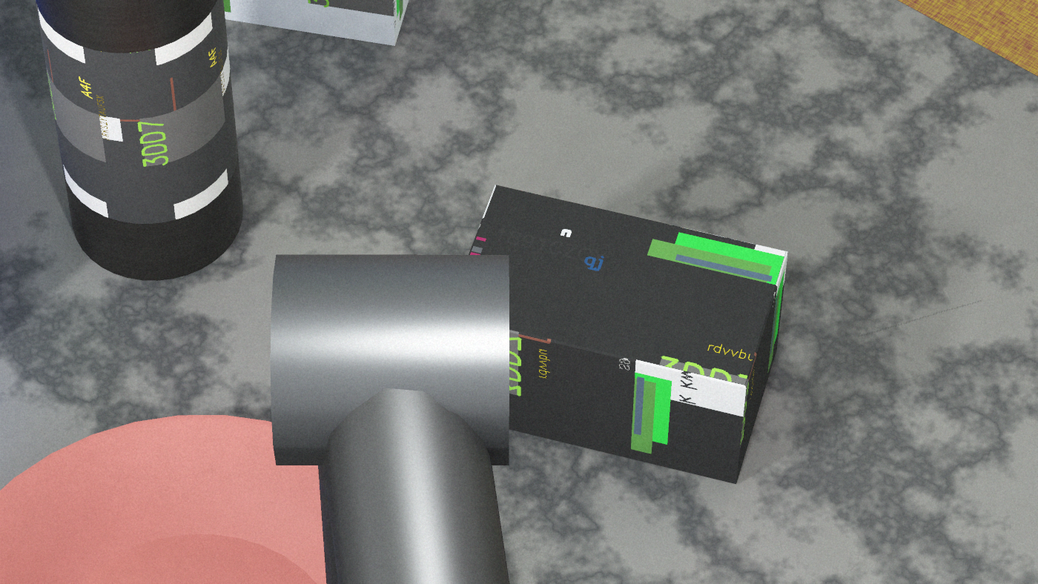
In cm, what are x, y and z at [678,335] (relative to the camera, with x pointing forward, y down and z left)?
(134.7, 1.8, -6.5)

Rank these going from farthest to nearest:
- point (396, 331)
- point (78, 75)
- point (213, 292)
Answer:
point (213, 292) > point (78, 75) > point (396, 331)

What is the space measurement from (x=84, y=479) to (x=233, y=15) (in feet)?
0.897

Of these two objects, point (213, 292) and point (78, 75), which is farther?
point (213, 292)

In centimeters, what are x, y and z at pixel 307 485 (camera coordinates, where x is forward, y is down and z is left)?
(136.6, 7.9, 8.7)

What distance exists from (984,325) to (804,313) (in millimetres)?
78

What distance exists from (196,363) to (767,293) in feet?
0.822

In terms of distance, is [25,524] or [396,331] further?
[25,524]

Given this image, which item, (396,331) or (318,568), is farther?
(318,568)

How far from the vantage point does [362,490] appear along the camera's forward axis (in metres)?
0.882

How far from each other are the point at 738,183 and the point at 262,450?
0.853 ft

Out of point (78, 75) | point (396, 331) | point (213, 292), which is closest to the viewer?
point (396, 331)

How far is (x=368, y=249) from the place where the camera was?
146.2 centimetres

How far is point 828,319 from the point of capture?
56.71 inches

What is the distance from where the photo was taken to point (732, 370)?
133.7 centimetres

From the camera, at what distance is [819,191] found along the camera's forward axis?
1484mm

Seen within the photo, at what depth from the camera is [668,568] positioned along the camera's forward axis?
1.363m

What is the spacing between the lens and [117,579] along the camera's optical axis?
135.3cm

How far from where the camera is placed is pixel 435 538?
2.864ft

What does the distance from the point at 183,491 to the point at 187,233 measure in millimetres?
123

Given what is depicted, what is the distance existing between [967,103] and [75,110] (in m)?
0.414

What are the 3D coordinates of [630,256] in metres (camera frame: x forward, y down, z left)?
(1.372, -0.015, -0.046)

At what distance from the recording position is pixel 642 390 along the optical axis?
135.4cm
